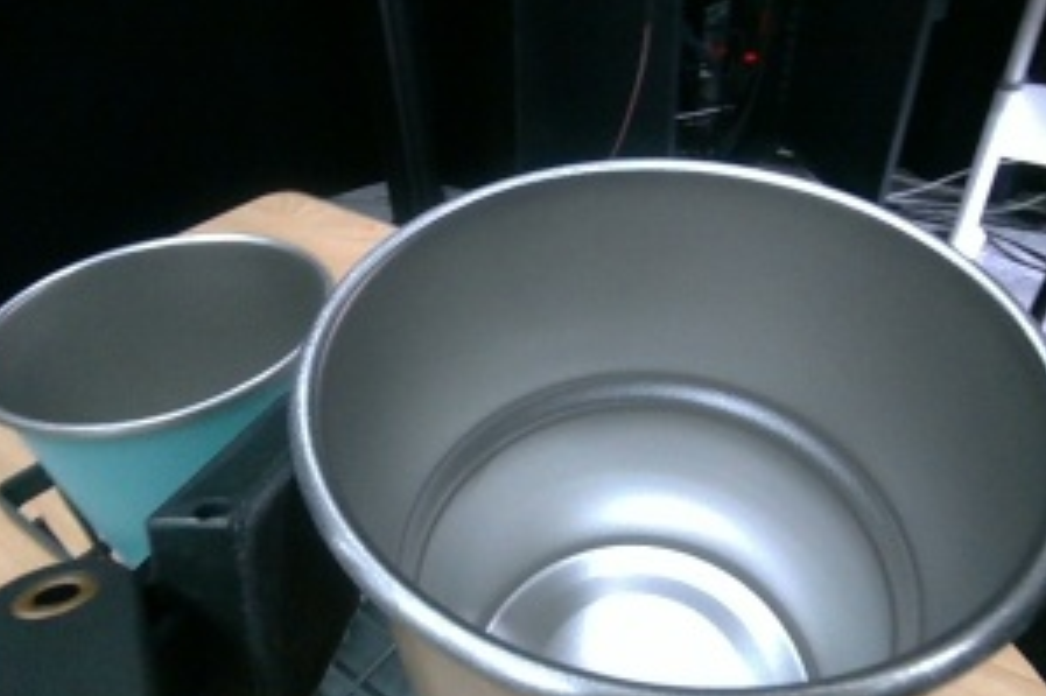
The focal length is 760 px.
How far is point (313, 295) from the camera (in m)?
0.211
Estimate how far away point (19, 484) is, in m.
0.225
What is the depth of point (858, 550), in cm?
11.0
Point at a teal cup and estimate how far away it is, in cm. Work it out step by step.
Pixel: (127, 361)
Edges: (42, 464), (267, 239)
Size in the image = √((267 - 42)² + (464 - 239)²) = 318 px
Actual size ≈ 8.4 cm
Distance = focal length × actual size / size in the image = 760 × 8.4 / 318 = 20.1 cm
